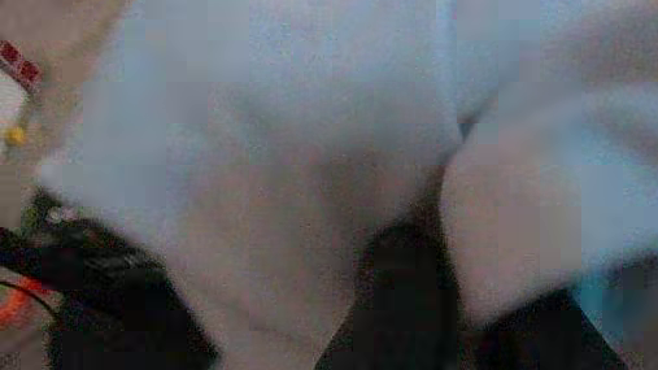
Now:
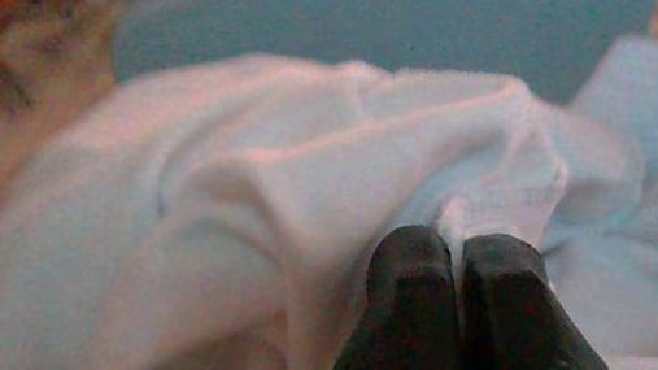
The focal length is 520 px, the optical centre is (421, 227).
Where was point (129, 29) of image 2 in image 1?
out of view
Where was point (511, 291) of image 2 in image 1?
on the gripper
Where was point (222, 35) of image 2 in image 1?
out of view
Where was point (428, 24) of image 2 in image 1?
out of view
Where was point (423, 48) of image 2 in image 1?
out of view
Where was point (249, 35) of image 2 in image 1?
out of view
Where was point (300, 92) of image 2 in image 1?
out of view
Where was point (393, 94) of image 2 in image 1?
out of view
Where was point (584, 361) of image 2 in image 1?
on the gripper
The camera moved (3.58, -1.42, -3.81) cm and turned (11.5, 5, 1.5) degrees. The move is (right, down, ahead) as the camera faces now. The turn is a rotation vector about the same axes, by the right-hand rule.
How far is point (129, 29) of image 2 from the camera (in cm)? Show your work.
Match in image 1: out of view, so can't triangulate
Estimated depth: about 29.2 cm
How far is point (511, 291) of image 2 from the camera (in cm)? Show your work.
Match in image 1: it moves with the camera, so can't triangulate
Estimated depth: about 7.1 cm
